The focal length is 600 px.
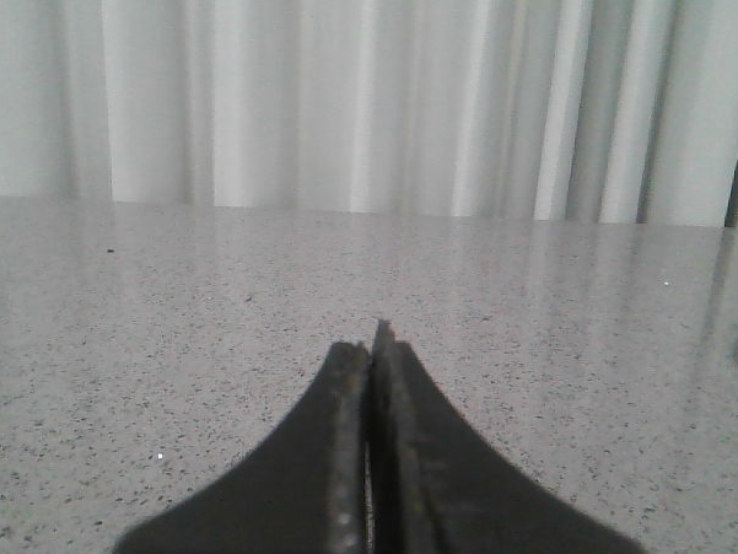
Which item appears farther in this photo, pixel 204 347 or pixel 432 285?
pixel 432 285

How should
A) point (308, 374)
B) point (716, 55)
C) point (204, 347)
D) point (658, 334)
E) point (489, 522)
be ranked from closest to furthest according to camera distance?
1. point (489, 522)
2. point (308, 374)
3. point (204, 347)
4. point (658, 334)
5. point (716, 55)

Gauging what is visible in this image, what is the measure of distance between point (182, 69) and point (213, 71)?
0.045 meters

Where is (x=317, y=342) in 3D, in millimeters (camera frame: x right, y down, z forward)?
(-34, 43, 404)

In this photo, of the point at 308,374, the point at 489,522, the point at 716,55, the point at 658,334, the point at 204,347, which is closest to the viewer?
the point at 489,522

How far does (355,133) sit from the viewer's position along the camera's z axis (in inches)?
29.17

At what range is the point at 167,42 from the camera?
71.9 cm

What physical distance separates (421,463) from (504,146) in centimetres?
73.0

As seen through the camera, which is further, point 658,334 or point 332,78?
point 332,78

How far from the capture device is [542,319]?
0.455 metres

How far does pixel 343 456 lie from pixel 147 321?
1.243 ft

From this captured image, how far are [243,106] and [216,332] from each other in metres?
0.401

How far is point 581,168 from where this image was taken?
77.5cm

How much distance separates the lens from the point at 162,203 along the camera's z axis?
776 millimetres

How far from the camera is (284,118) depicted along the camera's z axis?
0.748 meters

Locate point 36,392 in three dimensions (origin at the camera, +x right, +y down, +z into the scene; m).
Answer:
(-0.180, 0.062, 0.333)

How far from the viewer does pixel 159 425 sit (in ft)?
1.008

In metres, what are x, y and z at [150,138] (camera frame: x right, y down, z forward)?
(-0.274, -0.174, 0.752)

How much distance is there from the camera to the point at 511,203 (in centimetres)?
78.4

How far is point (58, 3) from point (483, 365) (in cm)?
67.2

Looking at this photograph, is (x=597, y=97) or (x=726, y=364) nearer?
(x=726, y=364)

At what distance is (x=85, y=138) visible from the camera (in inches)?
30.02

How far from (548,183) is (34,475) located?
65.3cm
